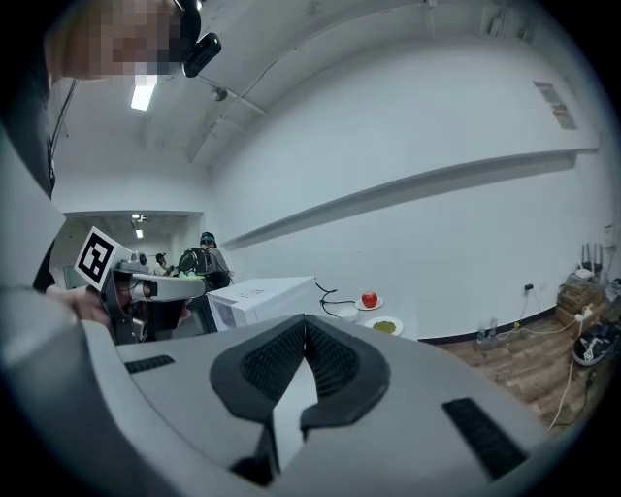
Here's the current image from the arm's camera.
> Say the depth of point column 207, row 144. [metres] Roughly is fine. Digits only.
1.90
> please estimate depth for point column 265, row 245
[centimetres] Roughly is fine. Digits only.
195
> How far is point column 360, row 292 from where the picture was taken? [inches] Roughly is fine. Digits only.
52
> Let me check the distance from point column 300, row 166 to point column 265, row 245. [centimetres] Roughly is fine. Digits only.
110
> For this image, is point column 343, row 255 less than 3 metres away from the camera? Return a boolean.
true
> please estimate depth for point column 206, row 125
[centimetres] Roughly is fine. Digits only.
165
